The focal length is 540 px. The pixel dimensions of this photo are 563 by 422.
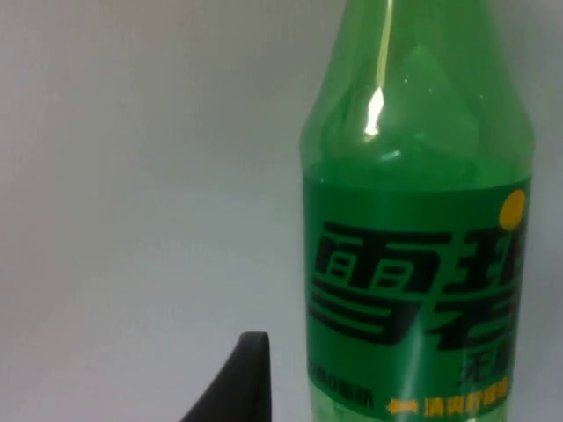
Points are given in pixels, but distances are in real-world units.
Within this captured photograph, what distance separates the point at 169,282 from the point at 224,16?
0.09 metres

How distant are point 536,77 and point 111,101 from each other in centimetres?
13.7

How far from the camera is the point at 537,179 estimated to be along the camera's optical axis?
7.13 inches

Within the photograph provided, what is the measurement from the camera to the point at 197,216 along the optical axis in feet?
0.61

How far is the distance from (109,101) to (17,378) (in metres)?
0.11

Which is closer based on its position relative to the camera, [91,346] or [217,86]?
[217,86]

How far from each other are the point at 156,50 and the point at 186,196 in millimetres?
48

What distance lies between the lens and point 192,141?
18.0 centimetres

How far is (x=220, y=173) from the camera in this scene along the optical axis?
0.598 ft

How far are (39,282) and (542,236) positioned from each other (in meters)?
0.18

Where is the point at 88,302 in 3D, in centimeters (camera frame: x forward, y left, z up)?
(19.4, 7.0, -2.9)

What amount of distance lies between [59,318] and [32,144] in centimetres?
6.3

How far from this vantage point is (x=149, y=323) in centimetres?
19.6

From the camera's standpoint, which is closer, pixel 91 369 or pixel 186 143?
pixel 186 143

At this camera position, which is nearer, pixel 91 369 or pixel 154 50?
pixel 154 50

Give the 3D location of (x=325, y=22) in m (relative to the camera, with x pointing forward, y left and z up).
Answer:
(0.170, -0.013, 0.062)

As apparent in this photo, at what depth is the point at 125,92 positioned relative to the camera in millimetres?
176

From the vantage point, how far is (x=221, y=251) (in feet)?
0.62

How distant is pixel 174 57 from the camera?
0.17 metres

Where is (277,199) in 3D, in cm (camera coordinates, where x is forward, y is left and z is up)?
(18.4, 0.3, 0.8)

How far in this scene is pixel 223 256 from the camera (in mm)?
190
